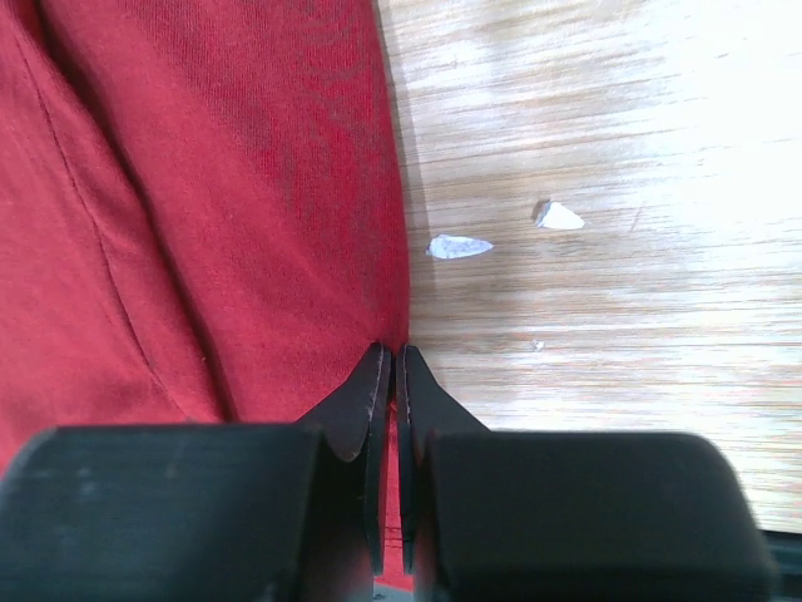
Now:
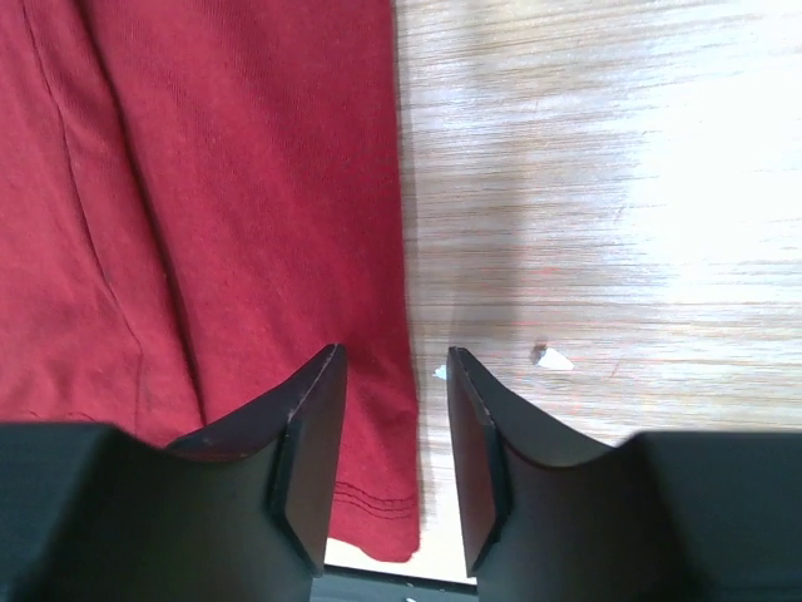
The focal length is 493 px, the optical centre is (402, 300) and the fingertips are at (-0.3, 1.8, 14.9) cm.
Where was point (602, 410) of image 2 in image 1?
[622, 277]
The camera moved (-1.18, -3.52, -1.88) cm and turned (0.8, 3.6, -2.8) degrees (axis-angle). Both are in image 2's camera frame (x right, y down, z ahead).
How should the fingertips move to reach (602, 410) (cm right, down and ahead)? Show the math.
Match in image 1: (622, 277)
Lens distortion: small
Corrected for the turn = (622, 277) rotated by (-0.8, -3.6, 2.8) degrees = (586, 294)
Shift in y = 294 - 410 = -116 px
Pixels from centre = 294 - 300 = -6 px
Depth = (focal length * move down - pixels from centre * move ahead) / shift = (493 * (-3.52) - (-6) * (-1.88)) / (-116) = (-1735.36 - 11.28) / (-116) = -1746.64 / (-116) = 15.1 cm
Right of the camera = (x - centre x) * depth / focal length = (602 - 402) * 15.1 / 493 = 6.1 cm
Down from the camera = (y - centre y) * depth / focal length = (410 - 300) * 15.1 / 493 = 3.4 cm
From the fingertips = (right, down, depth) - fingertips = (6.1, 3.4, 15.1) - (-0.3, 1.8, 14.9) = (6.4, 1.6, 0.2) cm
Would closing now pinch that exact spot? no
